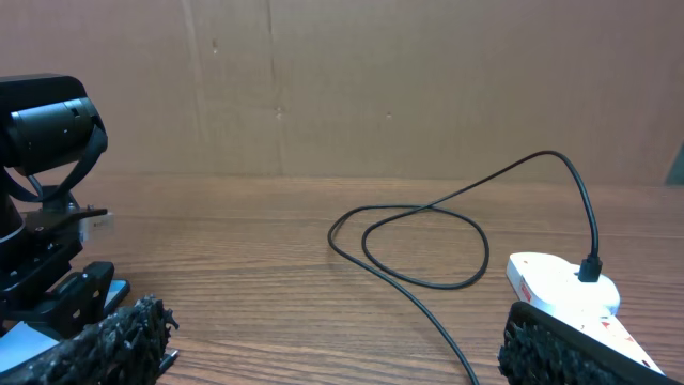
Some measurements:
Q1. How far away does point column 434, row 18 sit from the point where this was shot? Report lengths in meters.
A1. I'd estimate 0.515 meters.

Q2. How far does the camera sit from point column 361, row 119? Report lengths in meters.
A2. 0.591 meters from the camera.

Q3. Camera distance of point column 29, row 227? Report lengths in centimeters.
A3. That's 28.4 centimeters.

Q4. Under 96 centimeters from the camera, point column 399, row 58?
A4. yep

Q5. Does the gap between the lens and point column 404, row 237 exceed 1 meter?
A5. nope

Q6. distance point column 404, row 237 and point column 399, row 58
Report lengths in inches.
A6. I get 11.2 inches.

